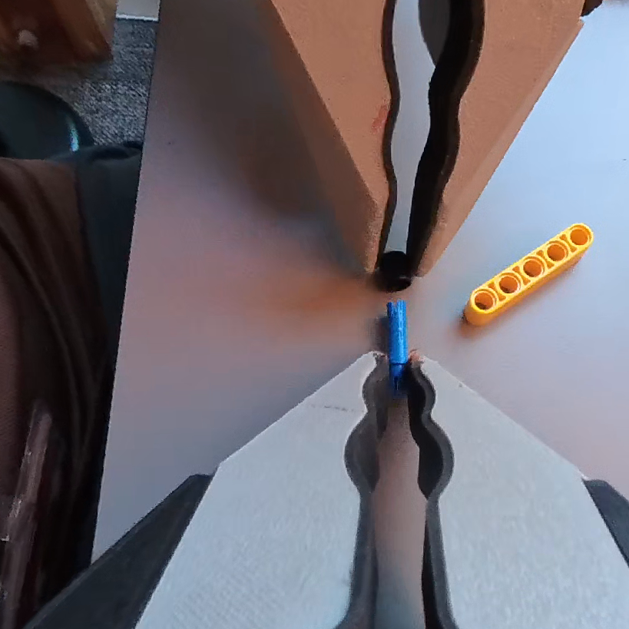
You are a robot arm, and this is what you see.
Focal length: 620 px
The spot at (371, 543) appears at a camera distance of 8.1 centimetres.
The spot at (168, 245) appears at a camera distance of 17.2 centimetres.
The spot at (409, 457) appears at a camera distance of 14.5 centimetres.
